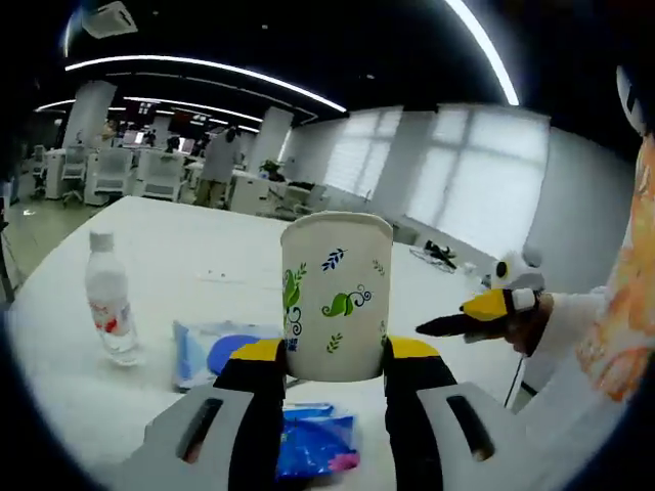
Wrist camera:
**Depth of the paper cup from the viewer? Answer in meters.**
Close to 0.09 m.

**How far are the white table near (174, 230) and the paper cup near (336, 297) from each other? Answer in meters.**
They're about 0.68 m apart.

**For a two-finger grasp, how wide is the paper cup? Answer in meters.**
Somewhere near 0.05 m.

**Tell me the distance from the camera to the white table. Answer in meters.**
0.55 m.

